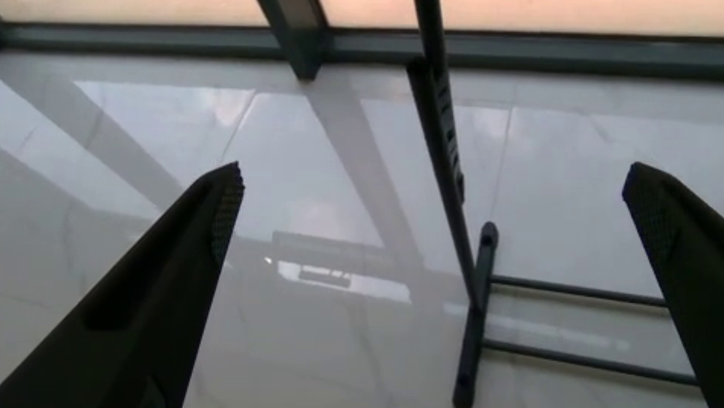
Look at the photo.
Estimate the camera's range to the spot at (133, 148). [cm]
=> 124.0 cm from the camera.
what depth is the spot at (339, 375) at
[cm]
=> Around 91.8 cm.
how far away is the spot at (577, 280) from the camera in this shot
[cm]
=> The spot at (577, 280) sits about 89.7 cm away.
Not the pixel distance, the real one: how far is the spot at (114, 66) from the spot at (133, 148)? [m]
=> Around 0.324 m, point to point.
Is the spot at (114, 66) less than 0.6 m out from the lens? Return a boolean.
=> false
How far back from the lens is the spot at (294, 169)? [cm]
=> The camera is 111.3 cm from the spot at (294, 169).
